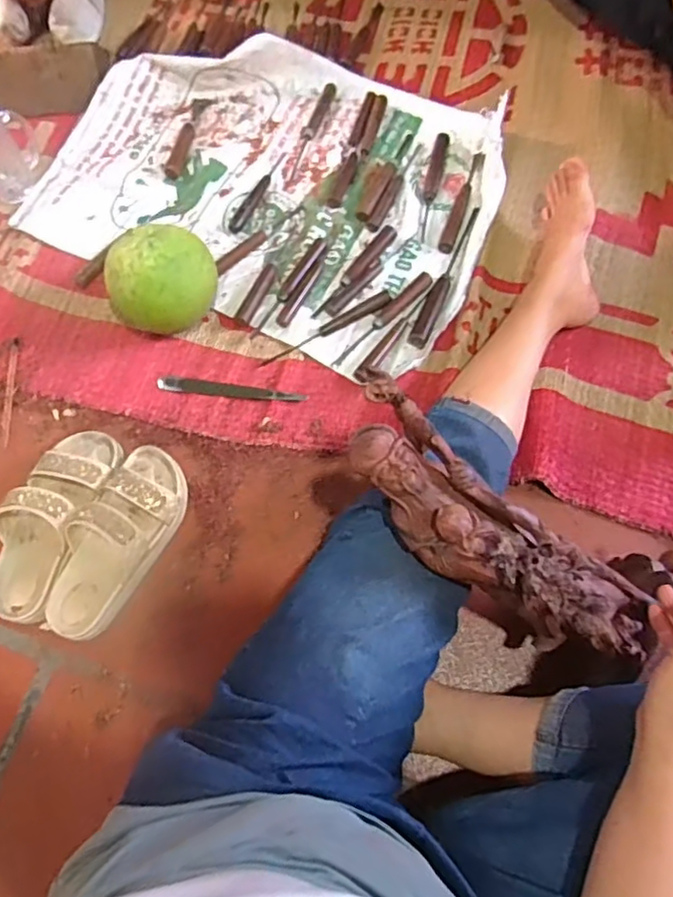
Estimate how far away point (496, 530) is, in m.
0.503
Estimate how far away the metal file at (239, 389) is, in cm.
79.7
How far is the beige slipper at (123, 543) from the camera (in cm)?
69.5
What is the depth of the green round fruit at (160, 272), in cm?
78.3
